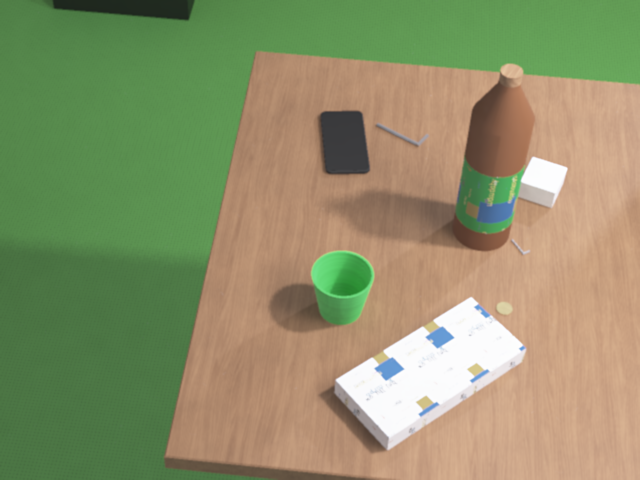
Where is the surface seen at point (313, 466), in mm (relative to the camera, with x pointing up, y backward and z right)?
(-290, -1465, -8)

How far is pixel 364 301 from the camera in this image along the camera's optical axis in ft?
5.25

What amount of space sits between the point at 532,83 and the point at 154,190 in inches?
54.17

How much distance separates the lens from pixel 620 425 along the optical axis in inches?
59.90

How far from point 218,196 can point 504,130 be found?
1.62 metres

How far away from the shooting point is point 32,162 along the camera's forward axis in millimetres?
3157

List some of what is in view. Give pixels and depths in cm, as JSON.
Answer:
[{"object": "box", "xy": [429, 372], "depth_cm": 153.3}, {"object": "block", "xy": [542, 182], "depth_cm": 178.2}]

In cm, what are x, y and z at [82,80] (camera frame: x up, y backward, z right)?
(47.5, -340.1, -70.7)

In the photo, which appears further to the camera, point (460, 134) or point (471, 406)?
point (460, 134)

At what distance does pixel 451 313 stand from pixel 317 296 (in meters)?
0.19

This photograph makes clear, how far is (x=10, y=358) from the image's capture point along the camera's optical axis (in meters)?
2.70

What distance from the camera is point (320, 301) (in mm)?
1596

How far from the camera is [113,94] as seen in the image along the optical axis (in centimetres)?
336.2

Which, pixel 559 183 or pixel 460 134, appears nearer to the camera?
pixel 559 183

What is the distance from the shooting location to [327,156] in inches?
72.74

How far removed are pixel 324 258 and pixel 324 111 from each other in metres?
0.40

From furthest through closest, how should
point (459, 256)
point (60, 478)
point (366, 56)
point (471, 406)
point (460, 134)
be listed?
1. point (366, 56)
2. point (60, 478)
3. point (460, 134)
4. point (459, 256)
5. point (471, 406)

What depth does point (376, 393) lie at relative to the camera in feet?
4.94
